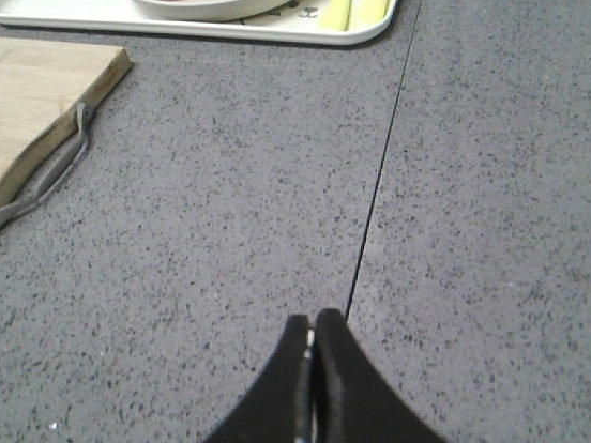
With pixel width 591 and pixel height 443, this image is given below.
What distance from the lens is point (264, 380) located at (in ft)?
0.282

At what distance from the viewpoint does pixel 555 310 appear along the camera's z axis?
0.239 m

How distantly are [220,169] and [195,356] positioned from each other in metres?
0.124

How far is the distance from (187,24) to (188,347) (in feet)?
0.913

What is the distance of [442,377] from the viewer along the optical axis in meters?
0.226

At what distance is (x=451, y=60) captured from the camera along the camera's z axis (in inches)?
14.71

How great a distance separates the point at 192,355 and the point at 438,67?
0.845ft

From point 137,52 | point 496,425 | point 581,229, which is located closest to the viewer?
point 496,425

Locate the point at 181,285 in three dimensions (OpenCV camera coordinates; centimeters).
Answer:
(-5.8, 3.3, 27.4)

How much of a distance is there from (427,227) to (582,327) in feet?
0.280

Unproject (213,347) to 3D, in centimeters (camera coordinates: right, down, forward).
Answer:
(-3.8, 5.8, 24.8)

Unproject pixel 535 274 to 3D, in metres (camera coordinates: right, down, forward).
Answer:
(0.116, 0.025, 0.252)

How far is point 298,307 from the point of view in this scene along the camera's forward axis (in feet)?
0.840

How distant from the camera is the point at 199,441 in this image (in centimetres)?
22.1

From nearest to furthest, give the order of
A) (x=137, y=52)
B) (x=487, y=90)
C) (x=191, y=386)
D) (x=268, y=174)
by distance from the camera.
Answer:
(x=191, y=386) → (x=268, y=174) → (x=487, y=90) → (x=137, y=52)

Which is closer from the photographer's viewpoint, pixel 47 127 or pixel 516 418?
pixel 516 418

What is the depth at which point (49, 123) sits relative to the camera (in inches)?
13.83

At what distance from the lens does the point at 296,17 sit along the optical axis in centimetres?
43.3

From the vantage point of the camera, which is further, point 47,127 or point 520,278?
point 47,127

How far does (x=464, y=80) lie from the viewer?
35.6cm

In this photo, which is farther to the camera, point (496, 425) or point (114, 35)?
point (114, 35)

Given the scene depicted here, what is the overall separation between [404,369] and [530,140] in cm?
16.7

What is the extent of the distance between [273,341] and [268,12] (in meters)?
0.306
